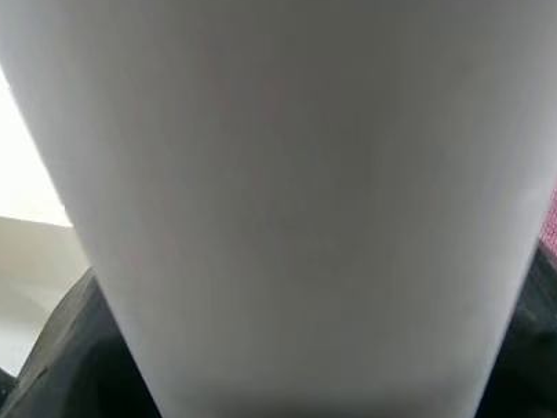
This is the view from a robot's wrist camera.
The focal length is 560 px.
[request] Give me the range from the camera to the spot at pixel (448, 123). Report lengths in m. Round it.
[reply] Approximately 0.05m.
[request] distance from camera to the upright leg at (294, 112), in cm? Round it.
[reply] Approximately 4cm.
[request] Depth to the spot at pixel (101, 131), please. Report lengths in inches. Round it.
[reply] Approximately 2in.
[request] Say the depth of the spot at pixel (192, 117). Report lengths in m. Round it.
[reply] Approximately 0.05m.
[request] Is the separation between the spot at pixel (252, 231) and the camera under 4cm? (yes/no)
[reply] No.
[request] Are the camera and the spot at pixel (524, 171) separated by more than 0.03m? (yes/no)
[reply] Yes.
